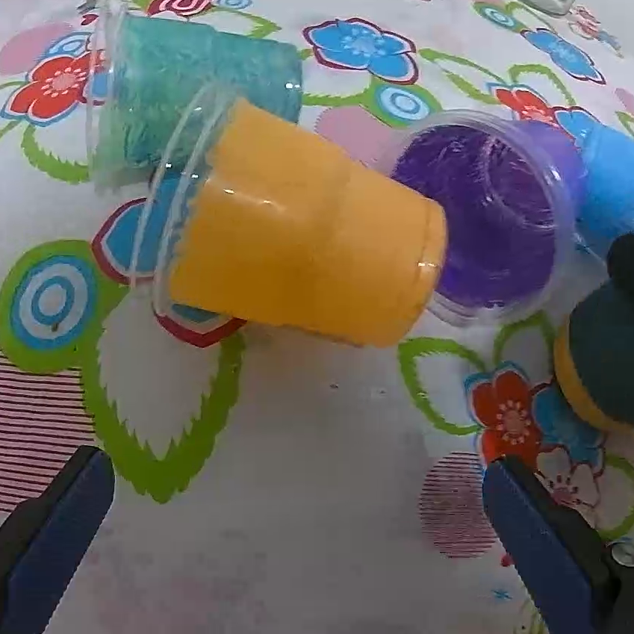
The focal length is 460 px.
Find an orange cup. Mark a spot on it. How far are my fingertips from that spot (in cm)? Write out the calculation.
Where the fingertips would meet: pixel (294, 440), depth ≈ 13.1 cm
Orange cup: pixel (280, 229), depth ≈ 11.5 cm
Forward = object depth − fingertip depth = 11.5 − 13.1 = -1.6 cm
Right of the fingertips ≈ -0.4 cm
Down from the fingertips ≈ -5.8 cm
Straight-line distance = √(forward² + right² + down²) = √((-1.6)² + (-0.4)² + (-5.8)²) = 6.0 cm
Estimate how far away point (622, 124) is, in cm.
27.7
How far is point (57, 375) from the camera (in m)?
0.148
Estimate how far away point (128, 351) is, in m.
0.156
